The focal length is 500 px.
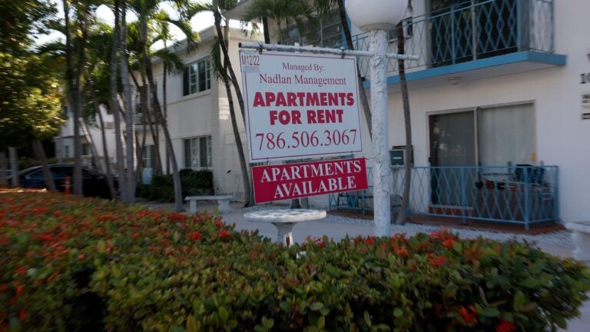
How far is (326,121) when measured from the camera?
12.3 feet

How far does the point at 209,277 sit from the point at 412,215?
8997 millimetres

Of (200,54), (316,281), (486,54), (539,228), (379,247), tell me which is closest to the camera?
(316,281)

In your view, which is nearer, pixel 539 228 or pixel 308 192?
pixel 308 192

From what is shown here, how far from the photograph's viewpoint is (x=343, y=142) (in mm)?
3840

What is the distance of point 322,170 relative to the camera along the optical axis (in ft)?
12.2

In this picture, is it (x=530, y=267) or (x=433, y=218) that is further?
(x=433, y=218)

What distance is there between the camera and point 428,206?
36.2ft

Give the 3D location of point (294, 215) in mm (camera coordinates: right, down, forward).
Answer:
(-4, 552, 5547)

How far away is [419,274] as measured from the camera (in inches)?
108

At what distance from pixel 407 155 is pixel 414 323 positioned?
7394 mm

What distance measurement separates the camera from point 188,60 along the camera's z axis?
68.7 feet

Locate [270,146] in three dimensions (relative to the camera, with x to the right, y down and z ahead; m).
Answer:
(-0.17, -0.14, 3.47)

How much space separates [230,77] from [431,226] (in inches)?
353

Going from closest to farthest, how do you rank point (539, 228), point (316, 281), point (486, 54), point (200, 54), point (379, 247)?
point (316, 281)
point (379, 247)
point (539, 228)
point (486, 54)
point (200, 54)

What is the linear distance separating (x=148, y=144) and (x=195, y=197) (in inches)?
464

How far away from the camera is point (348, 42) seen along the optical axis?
10.4 m

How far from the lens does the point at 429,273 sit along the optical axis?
9.03 ft

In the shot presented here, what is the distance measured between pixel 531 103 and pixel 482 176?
66.3 inches

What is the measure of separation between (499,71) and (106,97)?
16.2m

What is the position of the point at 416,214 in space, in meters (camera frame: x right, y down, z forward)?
(2.74, 1.10, 11.21)

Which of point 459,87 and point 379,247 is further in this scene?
point 459,87

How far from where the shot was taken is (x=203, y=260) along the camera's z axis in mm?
3045
